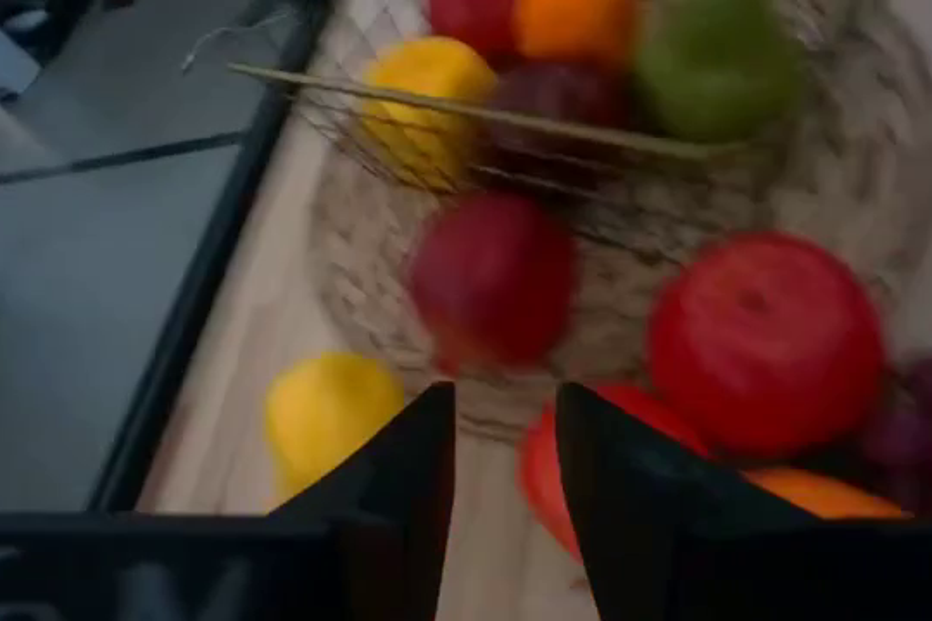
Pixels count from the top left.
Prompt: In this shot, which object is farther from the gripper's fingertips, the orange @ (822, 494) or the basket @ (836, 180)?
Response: The basket.

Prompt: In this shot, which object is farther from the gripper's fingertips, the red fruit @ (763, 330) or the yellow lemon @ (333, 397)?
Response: The yellow lemon.

